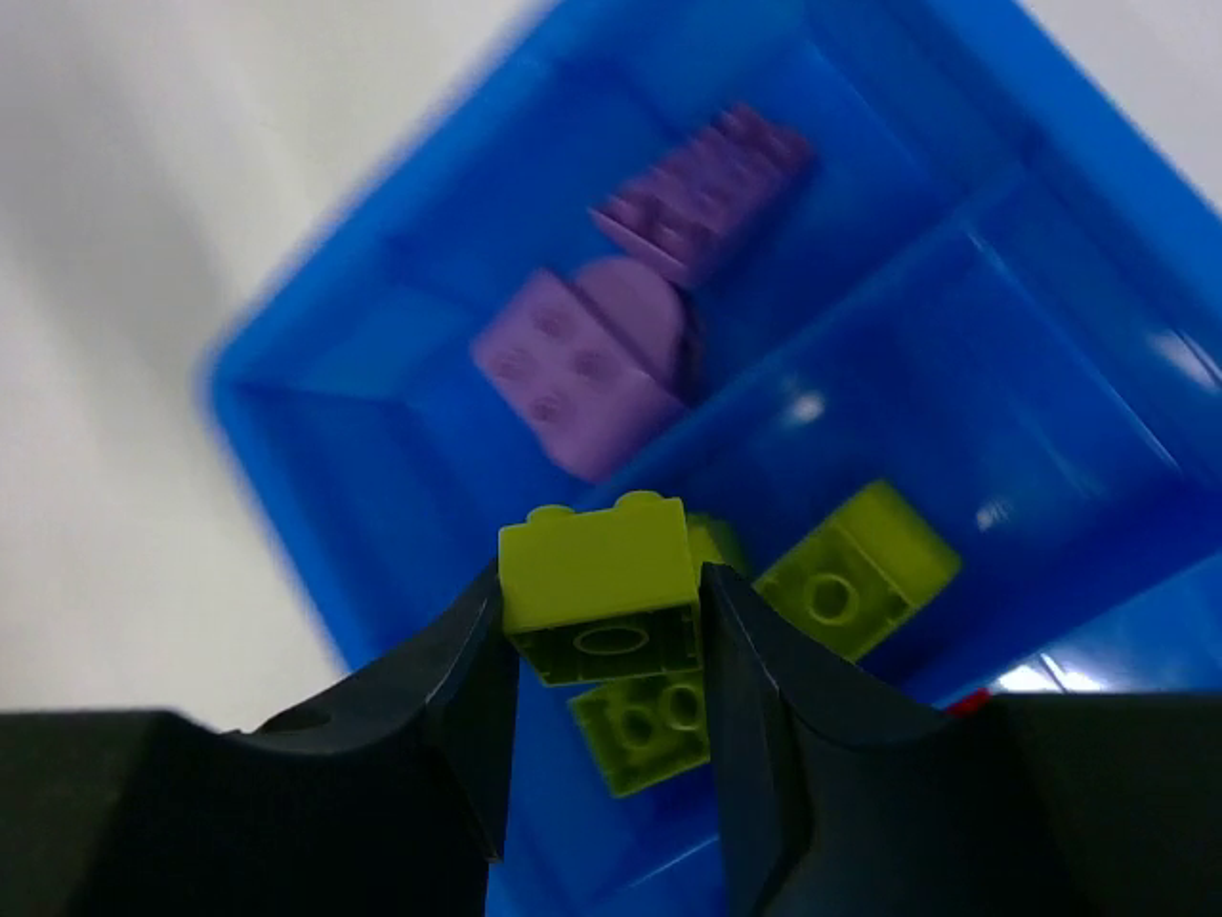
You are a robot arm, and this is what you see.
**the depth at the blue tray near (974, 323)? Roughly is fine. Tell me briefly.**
Somewhere near 8 inches.

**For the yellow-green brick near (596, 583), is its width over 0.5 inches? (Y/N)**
Y.

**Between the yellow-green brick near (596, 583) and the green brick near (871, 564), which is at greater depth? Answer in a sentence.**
That would be the green brick.

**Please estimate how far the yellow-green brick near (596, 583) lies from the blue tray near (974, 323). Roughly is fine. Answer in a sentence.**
It comes to 6 inches.

